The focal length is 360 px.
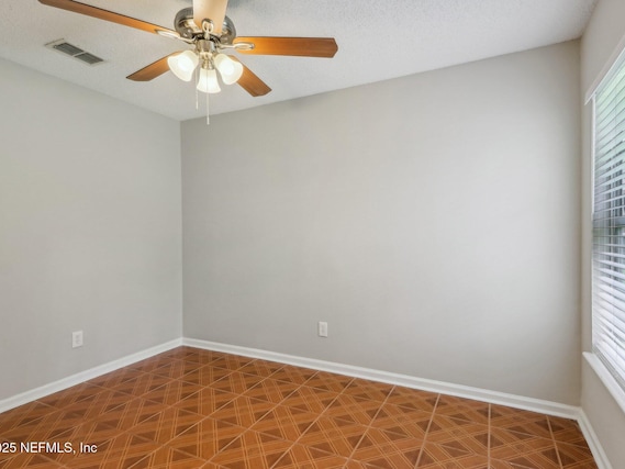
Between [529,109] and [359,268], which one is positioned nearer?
[529,109]

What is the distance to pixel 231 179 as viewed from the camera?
3.54 m

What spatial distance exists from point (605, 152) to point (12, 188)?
143 inches

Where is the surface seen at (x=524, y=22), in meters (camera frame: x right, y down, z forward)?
(1.21, -1.21, 2.00)

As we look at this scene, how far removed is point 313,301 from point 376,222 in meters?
0.89

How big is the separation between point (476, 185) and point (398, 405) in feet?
5.30

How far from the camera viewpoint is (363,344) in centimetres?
291

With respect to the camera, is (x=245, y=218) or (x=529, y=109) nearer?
(x=529, y=109)

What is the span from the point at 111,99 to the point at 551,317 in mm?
3810

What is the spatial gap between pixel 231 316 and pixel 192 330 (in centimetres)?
54

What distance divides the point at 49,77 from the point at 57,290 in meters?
1.60

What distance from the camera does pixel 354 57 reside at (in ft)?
7.98

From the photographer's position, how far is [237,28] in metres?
2.13

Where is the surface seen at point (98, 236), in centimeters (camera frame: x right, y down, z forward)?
(-178, 2, 309)

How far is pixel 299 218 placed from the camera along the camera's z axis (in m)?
3.19

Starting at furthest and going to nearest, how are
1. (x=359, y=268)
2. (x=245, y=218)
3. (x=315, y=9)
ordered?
1. (x=245, y=218)
2. (x=359, y=268)
3. (x=315, y=9)

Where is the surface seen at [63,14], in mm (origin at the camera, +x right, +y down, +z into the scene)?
(-1350, -1193, 2015)

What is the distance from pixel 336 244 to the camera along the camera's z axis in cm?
301

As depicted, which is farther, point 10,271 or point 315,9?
point 10,271

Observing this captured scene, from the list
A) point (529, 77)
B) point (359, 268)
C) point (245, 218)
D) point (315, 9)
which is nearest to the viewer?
point (315, 9)

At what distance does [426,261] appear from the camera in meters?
2.64

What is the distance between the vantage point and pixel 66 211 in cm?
287

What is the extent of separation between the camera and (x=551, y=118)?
2228 millimetres
